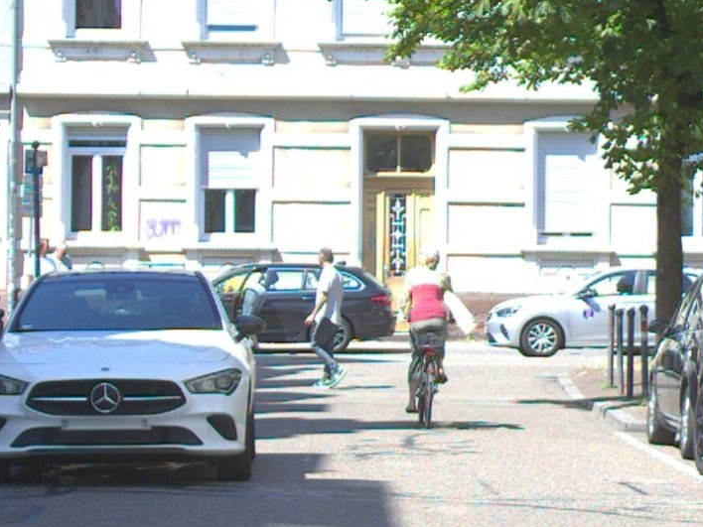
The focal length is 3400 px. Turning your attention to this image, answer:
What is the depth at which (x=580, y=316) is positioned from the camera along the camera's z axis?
5202cm

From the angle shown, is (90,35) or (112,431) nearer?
(112,431)

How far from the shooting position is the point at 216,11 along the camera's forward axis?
6061 cm

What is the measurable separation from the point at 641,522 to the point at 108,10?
4323 centimetres

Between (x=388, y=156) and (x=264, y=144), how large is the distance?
224 centimetres

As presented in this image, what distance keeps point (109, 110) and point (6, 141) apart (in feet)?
6.35

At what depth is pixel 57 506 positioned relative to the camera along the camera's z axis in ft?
65.3

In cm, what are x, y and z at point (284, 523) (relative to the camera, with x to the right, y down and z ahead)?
(-36, 138, 1824)

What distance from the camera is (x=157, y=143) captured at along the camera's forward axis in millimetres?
60740

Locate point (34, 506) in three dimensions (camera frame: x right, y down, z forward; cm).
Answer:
(-185, 141, 1989)

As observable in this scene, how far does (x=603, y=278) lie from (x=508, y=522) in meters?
42.4

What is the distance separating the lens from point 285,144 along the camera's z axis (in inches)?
2391

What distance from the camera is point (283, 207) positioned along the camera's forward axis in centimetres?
6082

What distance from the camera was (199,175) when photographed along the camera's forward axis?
2385 inches

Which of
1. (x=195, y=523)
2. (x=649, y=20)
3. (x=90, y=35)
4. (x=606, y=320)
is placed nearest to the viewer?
(x=195, y=523)

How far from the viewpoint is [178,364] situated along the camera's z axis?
2185cm

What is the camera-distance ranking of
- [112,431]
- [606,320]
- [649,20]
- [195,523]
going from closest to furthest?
1. [195,523]
2. [112,431]
3. [649,20]
4. [606,320]

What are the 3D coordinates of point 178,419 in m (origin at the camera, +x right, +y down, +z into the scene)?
(-1.10, 0.98, 21.62)

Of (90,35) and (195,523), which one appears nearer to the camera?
(195,523)

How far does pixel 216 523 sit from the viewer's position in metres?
18.2

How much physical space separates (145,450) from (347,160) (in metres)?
38.9

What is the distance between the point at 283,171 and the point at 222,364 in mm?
38898
